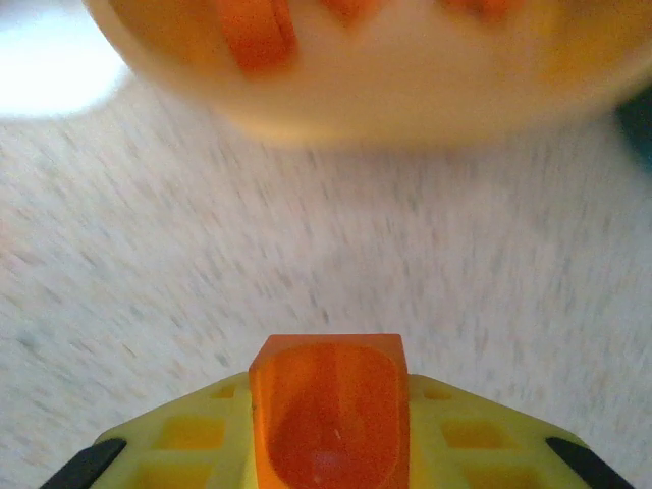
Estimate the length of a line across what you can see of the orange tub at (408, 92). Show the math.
Actual span ≈ 5.1 cm
Opposite edges: (367, 20), (367, 147)
Span in pixels = 147 - 20 = 127 px
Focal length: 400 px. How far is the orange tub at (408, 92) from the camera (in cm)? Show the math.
Depth = focal length * actual span / span in pixels = 400 * 5.1 / 127 = 16.1 cm
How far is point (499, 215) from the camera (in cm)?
15.8
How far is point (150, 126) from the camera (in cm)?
16.6
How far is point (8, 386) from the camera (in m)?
0.161
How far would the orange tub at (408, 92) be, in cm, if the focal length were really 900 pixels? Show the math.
Depth = focal length * actual span / span in pixels = 900 * 5.1 / 127 = 36.1 cm
